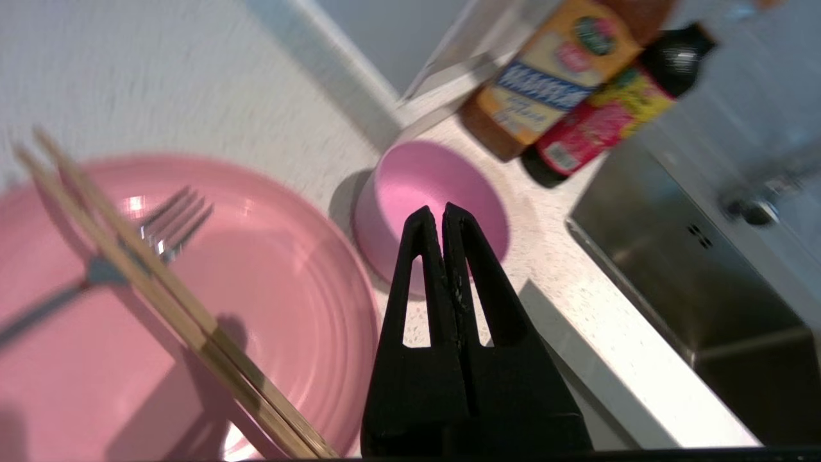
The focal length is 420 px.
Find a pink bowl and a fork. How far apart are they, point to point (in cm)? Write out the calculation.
Pink bowl: pixel (423, 175), depth ~ 36.0 cm
Fork: pixel (169, 226), depth ~ 25.6 cm
Gap across the image ~ 16.7 cm
Depth gap = 36.0 - 25.6 = 10.4 cm
Distance = sqrt(gap across the image**2 + depth gap**2) = sqrt(16.7**2 + 10.4**2) = 19.7 cm
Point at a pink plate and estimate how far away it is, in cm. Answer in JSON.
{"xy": [112, 396], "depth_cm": 20.3}
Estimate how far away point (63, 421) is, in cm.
18.7
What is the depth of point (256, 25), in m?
0.372
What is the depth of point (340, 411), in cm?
23.7
